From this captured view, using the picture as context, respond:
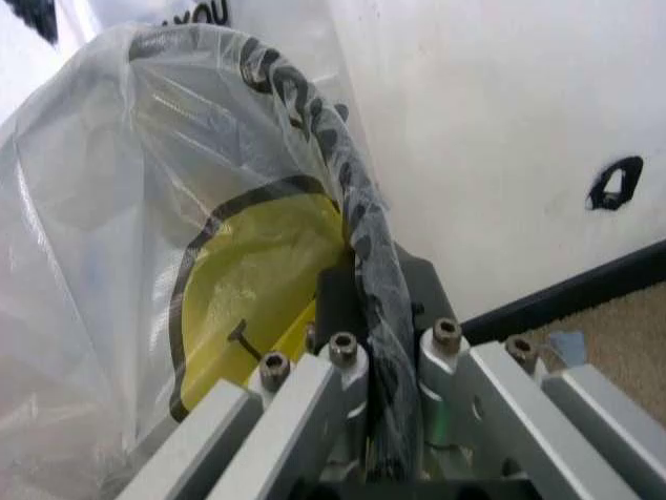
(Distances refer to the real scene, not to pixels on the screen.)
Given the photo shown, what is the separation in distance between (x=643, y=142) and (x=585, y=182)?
0.063 metres

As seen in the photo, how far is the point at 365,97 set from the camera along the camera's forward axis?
35.4 centimetres

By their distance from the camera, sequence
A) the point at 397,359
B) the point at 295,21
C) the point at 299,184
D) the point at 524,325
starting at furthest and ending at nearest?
the point at 524,325 > the point at 295,21 > the point at 299,184 > the point at 397,359

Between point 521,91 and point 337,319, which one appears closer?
point 337,319

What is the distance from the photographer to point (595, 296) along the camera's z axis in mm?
485

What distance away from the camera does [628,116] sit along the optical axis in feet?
1.234

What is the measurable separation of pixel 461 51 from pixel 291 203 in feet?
0.948

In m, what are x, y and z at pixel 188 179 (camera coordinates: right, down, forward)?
(-0.057, -0.021, 0.133)

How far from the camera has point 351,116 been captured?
33.5 cm

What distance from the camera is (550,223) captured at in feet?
1.426

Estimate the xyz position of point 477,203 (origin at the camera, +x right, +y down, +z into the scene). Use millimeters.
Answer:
(176, -43, 416)

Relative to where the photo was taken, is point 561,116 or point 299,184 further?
point 561,116

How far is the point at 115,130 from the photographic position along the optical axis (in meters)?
0.140

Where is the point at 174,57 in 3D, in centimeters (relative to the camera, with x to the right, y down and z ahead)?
(-6.0, -5.5, 12.9)

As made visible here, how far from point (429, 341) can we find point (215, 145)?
0.095m

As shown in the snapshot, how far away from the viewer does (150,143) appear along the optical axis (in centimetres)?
13.5

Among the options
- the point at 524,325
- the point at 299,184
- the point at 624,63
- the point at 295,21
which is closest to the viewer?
the point at 299,184

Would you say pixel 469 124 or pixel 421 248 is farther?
pixel 421 248

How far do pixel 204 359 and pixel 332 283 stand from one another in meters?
0.060

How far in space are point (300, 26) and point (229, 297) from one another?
229 millimetres

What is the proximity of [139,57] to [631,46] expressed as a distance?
17.48 inches

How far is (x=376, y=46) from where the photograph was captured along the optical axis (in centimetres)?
33.4

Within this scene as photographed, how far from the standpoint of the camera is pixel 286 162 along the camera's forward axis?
0.126 metres
